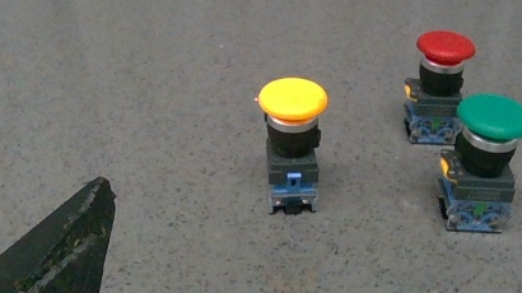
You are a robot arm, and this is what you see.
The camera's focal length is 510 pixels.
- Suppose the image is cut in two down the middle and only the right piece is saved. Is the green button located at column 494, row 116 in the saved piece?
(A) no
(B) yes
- (B) yes
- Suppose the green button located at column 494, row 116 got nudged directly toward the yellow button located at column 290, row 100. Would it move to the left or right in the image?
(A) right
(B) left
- (B) left
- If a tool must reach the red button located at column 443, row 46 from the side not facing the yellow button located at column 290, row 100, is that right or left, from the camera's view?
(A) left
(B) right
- (B) right
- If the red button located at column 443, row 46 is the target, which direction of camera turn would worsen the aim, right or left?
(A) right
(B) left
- (B) left
